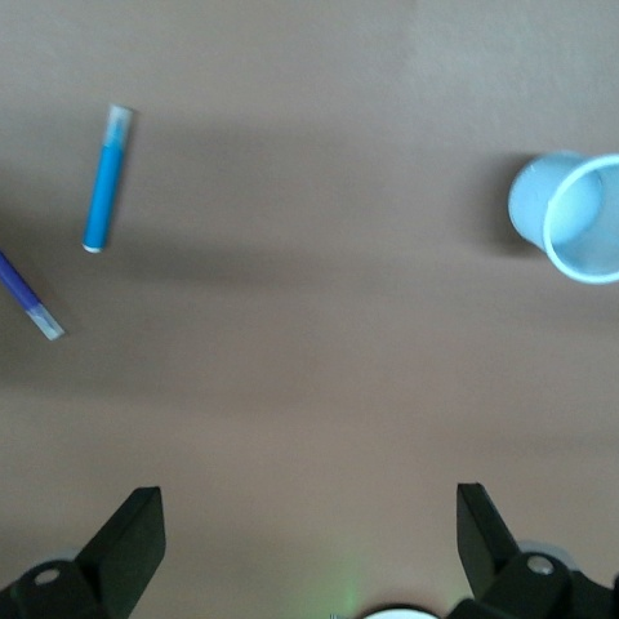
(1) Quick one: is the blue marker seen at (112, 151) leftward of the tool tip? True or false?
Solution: True
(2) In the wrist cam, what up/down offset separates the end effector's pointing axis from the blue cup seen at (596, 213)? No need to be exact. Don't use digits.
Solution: Four inches up
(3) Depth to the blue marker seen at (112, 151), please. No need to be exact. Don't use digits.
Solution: Seventeen inches
